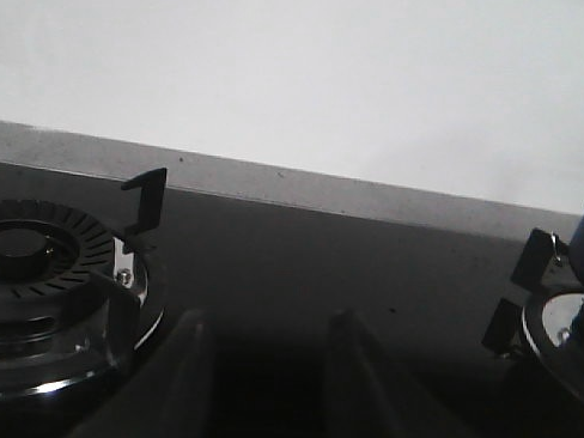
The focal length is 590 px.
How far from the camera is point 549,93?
60.8cm

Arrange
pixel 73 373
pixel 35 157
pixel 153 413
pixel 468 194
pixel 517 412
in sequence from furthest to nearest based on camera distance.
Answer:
pixel 468 194 > pixel 35 157 > pixel 517 412 > pixel 73 373 > pixel 153 413

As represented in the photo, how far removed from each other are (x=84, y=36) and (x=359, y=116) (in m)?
0.278

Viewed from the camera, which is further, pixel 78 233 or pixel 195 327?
pixel 78 233

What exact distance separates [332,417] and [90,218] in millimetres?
319

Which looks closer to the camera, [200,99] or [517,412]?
[517,412]

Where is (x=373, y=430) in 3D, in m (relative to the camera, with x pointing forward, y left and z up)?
(0.081, -0.011, -0.028)

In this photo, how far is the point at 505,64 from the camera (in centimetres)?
58.8

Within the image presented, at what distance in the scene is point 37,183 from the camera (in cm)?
47.6

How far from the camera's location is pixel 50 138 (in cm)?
56.8

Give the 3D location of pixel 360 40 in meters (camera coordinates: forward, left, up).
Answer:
(0.563, -0.066, 0.173)

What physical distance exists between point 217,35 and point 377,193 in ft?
0.762

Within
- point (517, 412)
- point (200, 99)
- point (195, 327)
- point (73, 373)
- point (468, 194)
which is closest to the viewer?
point (195, 327)

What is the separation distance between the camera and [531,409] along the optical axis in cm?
36.9

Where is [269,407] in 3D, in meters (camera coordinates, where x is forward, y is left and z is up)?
(0.328, 0.012, -0.102)

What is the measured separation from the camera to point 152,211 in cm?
42.6

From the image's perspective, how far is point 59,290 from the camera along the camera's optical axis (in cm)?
32.0

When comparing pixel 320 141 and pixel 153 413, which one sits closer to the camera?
pixel 153 413

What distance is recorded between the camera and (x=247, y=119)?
59.3 centimetres

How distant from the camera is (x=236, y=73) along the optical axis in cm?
56.7

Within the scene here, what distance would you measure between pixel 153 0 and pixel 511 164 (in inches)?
16.00

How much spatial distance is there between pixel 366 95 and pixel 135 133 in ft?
0.776

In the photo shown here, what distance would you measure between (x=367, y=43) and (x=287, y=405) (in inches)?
14.42
